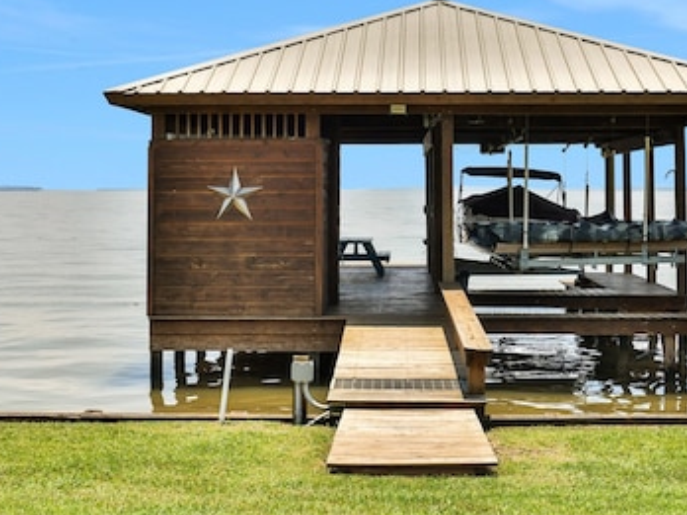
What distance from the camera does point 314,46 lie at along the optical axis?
17036 millimetres

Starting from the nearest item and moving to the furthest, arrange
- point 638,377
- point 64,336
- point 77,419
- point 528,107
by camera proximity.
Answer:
point 77,419 → point 528,107 → point 638,377 → point 64,336

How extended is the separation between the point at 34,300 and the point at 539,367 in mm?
18387

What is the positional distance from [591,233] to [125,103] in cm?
708

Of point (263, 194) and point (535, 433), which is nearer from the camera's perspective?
point (535, 433)

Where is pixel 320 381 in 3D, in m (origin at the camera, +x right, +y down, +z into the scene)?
(-0.33, 1.84, 16.75)

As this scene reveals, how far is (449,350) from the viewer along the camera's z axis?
545 inches

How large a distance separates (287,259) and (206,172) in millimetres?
1682

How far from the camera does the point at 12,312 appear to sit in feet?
98.2

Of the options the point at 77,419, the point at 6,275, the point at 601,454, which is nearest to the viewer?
the point at 601,454

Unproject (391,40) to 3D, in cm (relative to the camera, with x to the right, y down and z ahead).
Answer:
(75, -338, 1722)

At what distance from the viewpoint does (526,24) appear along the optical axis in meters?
18.0

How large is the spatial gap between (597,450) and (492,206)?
8608mm

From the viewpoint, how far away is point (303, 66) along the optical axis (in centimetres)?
1634

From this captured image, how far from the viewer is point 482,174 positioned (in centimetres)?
2023

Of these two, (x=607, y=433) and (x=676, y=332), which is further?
(x=676, y=332)

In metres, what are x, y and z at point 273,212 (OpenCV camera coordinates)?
(-0.99, -0.65, 15.83)

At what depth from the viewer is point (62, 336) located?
24938 millimetres

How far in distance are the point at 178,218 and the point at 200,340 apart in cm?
176

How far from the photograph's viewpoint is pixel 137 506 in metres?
8.36

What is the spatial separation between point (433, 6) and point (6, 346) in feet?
37.6

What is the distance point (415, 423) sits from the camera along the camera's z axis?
1084 centimetres

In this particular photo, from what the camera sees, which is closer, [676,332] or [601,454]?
[601,454]
